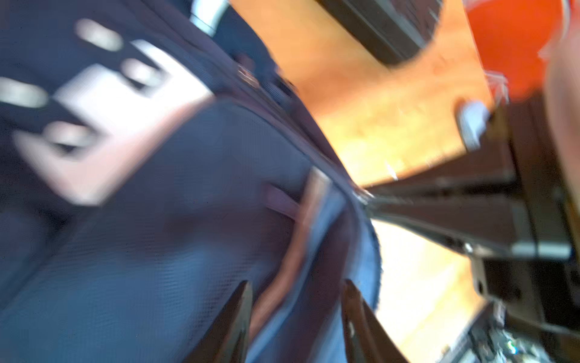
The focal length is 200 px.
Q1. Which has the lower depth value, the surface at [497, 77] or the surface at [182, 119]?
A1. The surface at [182, 119]

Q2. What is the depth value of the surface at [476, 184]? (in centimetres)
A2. Roughly 10.3 cm

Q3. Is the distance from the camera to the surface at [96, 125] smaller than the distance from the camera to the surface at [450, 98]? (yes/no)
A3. Yes

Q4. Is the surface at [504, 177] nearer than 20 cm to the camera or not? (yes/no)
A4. Yes

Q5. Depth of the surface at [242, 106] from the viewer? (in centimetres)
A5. Roughly 15.4 cm

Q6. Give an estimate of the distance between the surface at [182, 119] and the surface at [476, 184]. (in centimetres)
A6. Roughly 18.5 cm

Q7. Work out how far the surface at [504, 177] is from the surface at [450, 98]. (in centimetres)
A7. Roughly 42.2 cm

